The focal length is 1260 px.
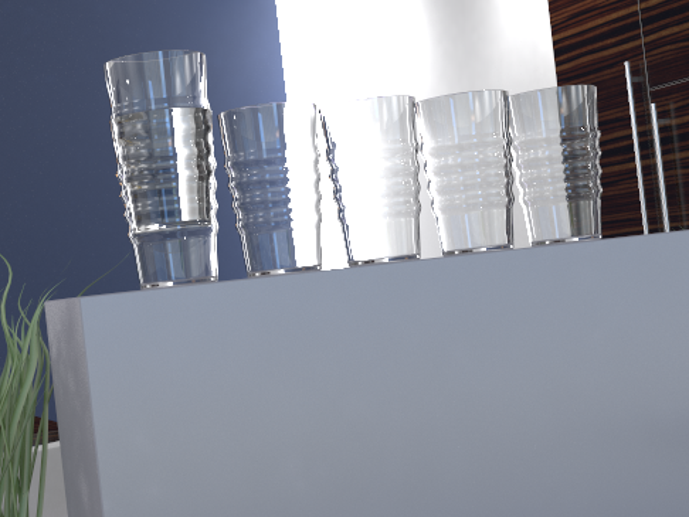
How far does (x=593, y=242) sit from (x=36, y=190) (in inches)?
256

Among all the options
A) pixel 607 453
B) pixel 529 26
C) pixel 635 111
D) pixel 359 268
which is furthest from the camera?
pixel 529 26

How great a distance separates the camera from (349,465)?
0.86 m

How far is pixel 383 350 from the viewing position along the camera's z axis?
2.88ft

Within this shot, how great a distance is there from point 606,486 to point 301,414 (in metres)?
0.25

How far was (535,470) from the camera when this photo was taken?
926 mm

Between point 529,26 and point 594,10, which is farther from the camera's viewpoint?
point 529,26

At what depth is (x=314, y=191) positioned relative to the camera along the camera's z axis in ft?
2.91

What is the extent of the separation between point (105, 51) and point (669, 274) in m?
6.72

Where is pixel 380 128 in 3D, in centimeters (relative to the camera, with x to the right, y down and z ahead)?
(3, -9, 91)

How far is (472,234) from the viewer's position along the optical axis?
0.95 metres

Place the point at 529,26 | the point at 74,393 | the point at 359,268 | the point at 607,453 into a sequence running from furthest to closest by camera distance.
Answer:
1. the point at 529,26
2. the point at 607,453
3. the point at 359,268
4. the point at 74,393

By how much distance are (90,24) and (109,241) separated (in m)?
1.29

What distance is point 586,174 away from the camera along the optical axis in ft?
3.23

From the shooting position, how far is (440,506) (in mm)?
890

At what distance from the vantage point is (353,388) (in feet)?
2.84

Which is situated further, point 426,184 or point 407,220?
point 426,184

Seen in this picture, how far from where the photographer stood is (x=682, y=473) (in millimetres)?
984

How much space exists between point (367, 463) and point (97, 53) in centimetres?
679

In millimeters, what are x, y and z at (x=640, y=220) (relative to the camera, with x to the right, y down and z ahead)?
(1231, -159, 5426)

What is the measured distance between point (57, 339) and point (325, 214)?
24.3 ft

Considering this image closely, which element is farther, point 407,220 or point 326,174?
point 326,174

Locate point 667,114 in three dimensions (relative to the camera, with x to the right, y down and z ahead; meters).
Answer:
(1.29, -0.58, 5.22)
